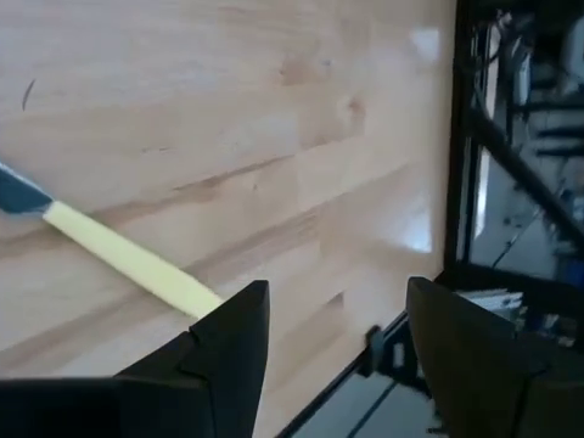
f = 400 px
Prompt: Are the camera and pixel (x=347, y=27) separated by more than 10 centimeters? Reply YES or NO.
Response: YES

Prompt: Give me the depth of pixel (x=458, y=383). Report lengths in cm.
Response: 7.7 centimeters

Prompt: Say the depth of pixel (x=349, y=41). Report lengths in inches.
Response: 12.3 inches

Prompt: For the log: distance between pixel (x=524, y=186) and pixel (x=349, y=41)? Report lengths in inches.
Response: 11.6 inches

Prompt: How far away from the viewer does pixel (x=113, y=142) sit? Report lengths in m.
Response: 0.187 meters

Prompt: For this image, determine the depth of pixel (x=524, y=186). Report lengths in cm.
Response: 46.3 centimeters

